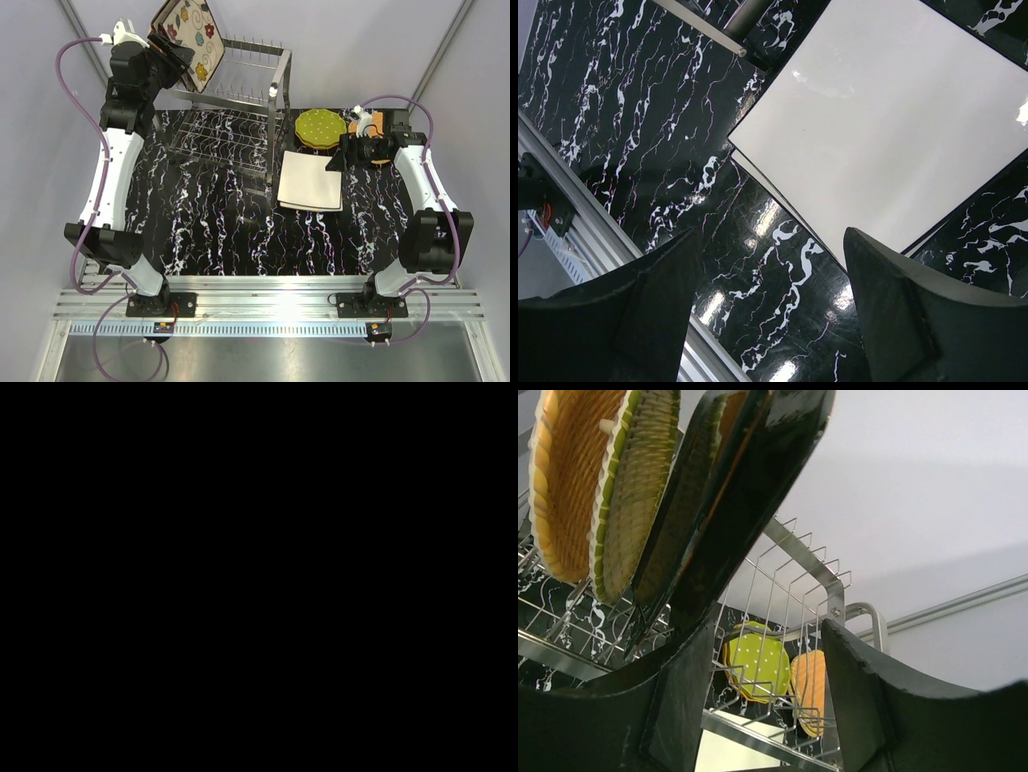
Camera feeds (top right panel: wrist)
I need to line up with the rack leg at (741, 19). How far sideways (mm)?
It's 30mm left.

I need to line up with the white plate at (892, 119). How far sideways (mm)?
It's 108mm right.

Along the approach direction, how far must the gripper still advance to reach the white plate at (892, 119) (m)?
Roughly 0.152m.

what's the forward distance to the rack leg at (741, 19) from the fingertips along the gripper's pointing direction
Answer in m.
Close to 0.236m.

